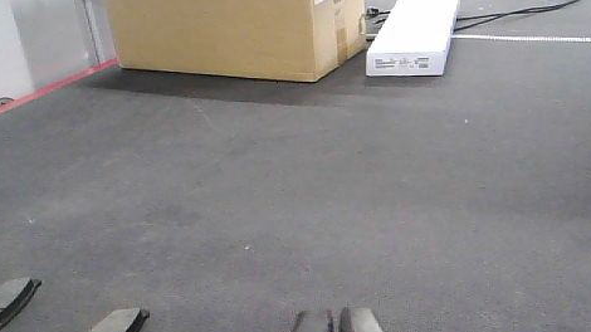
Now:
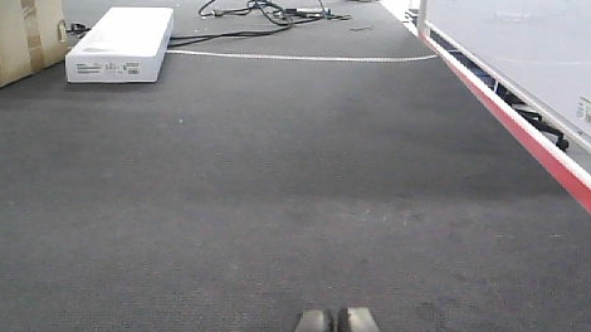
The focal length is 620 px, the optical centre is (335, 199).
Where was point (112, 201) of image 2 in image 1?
[409, 209]
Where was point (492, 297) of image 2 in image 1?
out of view
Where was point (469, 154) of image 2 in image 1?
out of view
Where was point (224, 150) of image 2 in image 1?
[508, 157]
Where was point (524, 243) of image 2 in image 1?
out of view
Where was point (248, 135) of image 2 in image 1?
[532, 140]
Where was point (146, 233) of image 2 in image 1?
[439, 245]
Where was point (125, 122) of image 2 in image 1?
[416, 121]
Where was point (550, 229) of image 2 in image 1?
out of view
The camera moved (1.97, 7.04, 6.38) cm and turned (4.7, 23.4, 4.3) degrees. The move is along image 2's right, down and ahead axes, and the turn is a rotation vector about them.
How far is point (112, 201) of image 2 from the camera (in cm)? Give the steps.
In image 1: (409, 209)
Lens distortion: small
Without the rotation = (409, 209) rotated by (-4.7, -23.4, -4.3) degrees = (153, 266)
Shift in y = 266 - 201 = 65 px
Pixels from centre = 266 - 199 = 67 px
Depth = (focal length · move down - pixels from centre · move ahead) / shift = (620 · 7.04 - 67 · 6.38) / 65 = (4364.8 - 427.46) / 65 = 3937.34 / 65 = 60.6 cm
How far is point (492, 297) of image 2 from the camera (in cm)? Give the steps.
In image 1: out of view, so can't triangulate
Depth ≈ 47.4 cm
